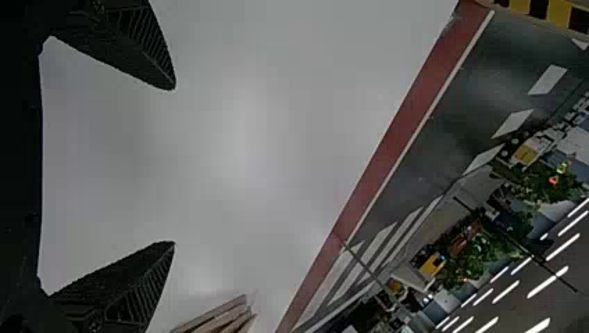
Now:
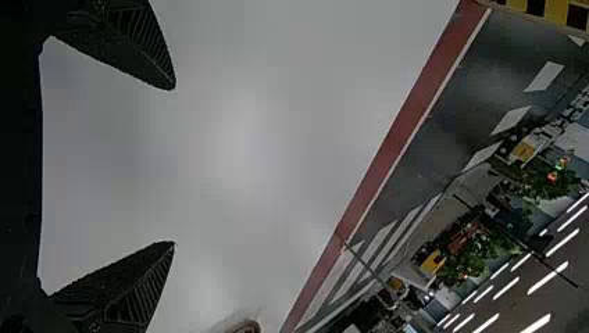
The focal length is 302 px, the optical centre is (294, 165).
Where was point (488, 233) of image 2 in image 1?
[488, 236]
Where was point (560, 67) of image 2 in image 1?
[563, 70]
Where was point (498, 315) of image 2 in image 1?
[497, 319]
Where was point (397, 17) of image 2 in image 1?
[396, 16]
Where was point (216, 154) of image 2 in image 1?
[212, 150]
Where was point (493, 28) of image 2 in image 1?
[496, 31]
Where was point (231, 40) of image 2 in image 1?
[227, 36]
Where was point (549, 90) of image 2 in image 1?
[551, 94]
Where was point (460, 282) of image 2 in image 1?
[459, 285]
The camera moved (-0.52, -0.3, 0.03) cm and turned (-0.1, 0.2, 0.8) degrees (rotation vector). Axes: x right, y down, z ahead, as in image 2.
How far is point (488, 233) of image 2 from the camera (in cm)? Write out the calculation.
Same point in image 1: (488, 236)
Lens distortion: small
With the camera's turn undone = (488, 236) rotated by (0.1, -0.2, -0.8) degrees = (487, 233)
Parallax in x = 487 - 488 = -1 px, too small to triangulate
Depth ≈ 925.7 cm
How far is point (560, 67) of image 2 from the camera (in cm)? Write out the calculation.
Same point in image 1: (563, 70)
Lens distortion: small
With the camera's turn undone = (563, 70) rotated by (0.1, -0.2, -0.8) degrees = (560, 66)
Parallax in y = 66 - 67 = -1 px, too small to triangulate
Depth ≈ 555.8 cm
